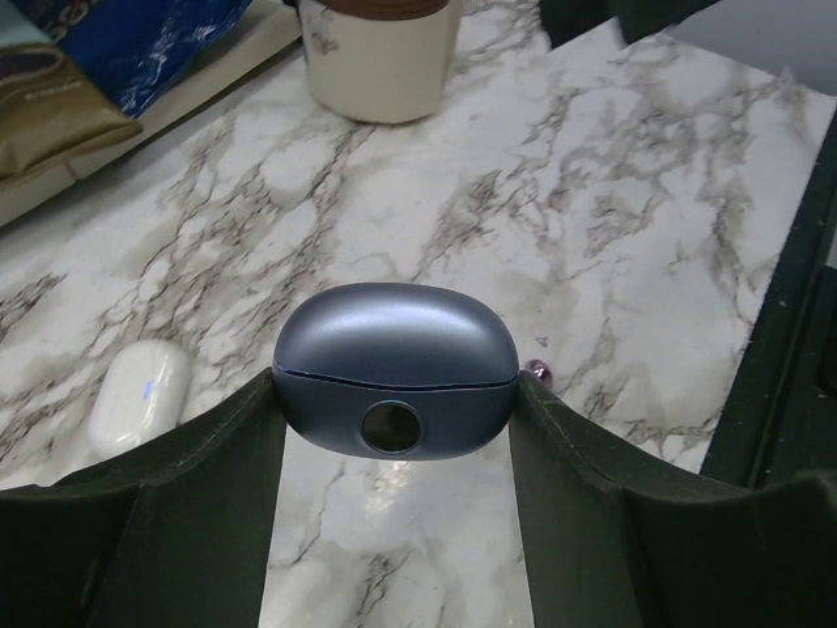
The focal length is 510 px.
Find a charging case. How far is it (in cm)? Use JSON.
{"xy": [396, 372], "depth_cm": 12.1}
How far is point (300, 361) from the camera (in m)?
0.121
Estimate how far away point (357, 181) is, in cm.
38.1
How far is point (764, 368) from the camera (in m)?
0.316
